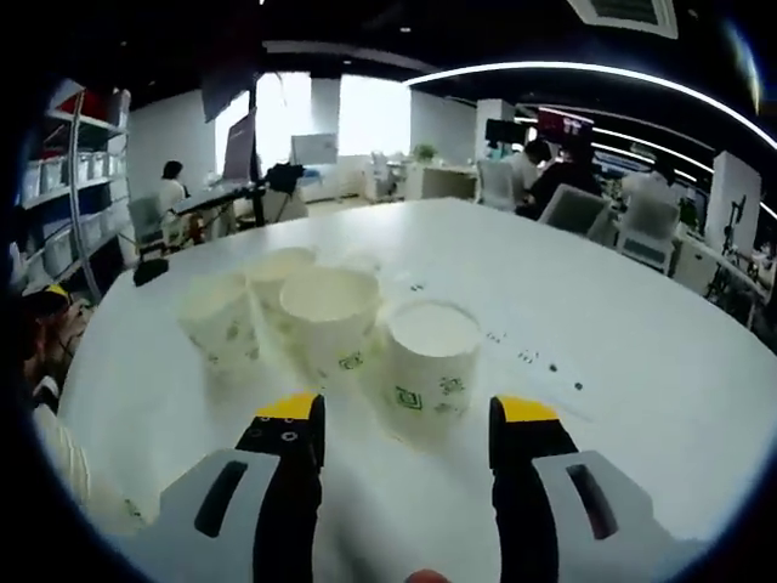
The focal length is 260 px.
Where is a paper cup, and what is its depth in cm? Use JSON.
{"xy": [330, 304], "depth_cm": 17.3}
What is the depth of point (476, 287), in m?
0.355
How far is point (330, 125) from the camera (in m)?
3.969
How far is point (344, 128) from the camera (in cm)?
412.7
